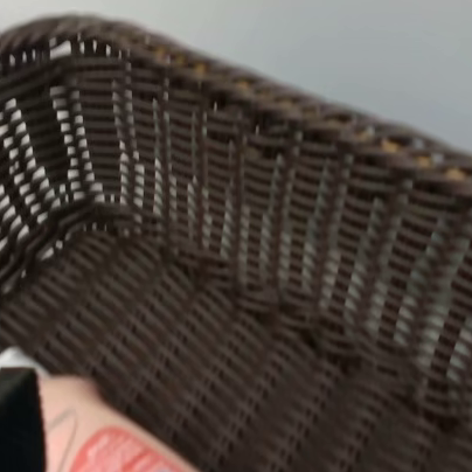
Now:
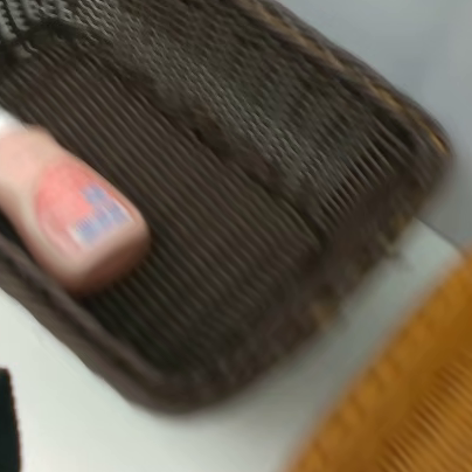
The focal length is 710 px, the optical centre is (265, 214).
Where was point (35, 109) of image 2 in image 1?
[66, 333]
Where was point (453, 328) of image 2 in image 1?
out of view
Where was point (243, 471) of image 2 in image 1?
out of view
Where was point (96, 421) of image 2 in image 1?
out of view
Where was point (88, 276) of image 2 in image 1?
out of view
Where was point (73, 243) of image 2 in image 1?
out of view
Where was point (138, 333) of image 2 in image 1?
out of view
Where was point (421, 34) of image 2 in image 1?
out of view
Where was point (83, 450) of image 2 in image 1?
out of view
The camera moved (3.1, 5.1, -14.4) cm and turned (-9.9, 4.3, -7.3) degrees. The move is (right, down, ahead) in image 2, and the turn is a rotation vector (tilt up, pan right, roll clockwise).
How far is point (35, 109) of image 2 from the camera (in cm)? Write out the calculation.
Same point in image 1: (66, 333)
Lens distortion: small
With the camera's turn undone = (66, 333) rotated by (9.9, -4.3, 7.3) degrees = (4, 181)
Shift in y = 181 - 109 = 72 px
Pixels from centre = 181 - 214 = -33 px
Depth = (focal length * move down - pixels from centre * move ahead) / shift = (710 * 5.1 - (-33) * (-14.4)) / 72 = (3621 - 475.2) / 72 = 3145.8 / 72 = 43.7 cm
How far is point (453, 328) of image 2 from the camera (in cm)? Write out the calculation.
Same point in image 1: out of view, so can't triangulate
Depth by eye ≈ 36.6 cm
